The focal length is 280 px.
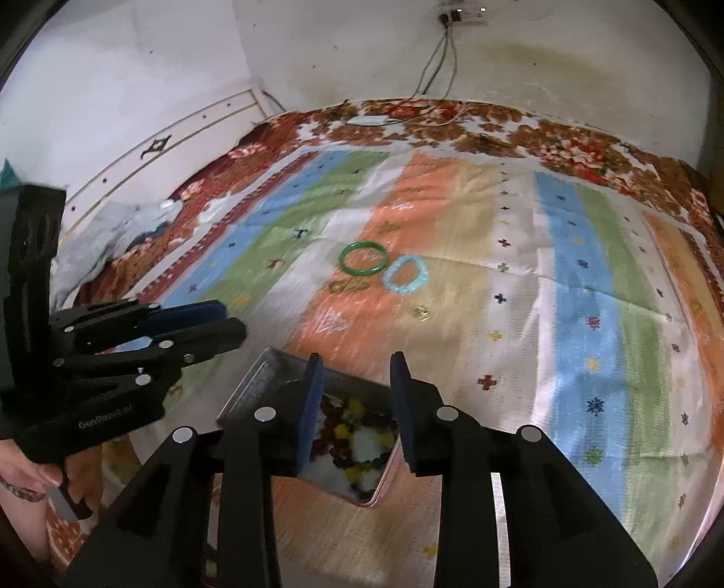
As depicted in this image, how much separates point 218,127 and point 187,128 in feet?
0.487

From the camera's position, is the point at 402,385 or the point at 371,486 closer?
the point at 402,385

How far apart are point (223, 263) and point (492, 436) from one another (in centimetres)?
48.9

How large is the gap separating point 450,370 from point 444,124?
82.2cm

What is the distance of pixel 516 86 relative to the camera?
2.145ft

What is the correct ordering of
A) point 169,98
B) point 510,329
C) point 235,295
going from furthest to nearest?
point 169,98, point 235,295, point 510,329

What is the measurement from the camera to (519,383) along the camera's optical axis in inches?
9.51

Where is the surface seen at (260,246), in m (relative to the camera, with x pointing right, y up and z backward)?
(-0.177, 0.088, -0.466)

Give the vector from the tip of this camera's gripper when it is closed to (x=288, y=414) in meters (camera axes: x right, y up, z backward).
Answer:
(-0.024, 0.000, 0.050)

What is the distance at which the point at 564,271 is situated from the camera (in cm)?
32.8

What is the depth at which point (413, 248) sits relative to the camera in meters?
0.408

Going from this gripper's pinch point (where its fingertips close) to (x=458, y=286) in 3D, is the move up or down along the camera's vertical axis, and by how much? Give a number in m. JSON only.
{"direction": "up", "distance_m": 0.050}

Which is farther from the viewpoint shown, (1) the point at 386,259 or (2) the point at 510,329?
(1) the point at 386,259

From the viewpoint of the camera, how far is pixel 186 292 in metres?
0.415

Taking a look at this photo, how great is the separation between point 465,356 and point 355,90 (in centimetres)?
112.5

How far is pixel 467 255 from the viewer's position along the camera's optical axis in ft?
1.241

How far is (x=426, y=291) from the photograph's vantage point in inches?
13.74

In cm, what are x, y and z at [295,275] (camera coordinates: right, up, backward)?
(-9.6, 3.1, -40.2)

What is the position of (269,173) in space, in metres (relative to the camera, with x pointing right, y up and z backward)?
(-0.264, 0.354, -0.714)

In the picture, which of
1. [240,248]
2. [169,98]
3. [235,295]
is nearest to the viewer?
[235,295]

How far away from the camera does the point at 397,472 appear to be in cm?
20.6

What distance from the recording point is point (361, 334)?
319 mm

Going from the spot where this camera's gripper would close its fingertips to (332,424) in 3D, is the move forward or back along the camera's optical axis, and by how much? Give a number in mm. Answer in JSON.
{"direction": "forward", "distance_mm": 117}

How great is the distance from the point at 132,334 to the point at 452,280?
0.347 metres

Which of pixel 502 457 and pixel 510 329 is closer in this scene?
pixel 502 457

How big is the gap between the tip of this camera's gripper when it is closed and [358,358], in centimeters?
17.3
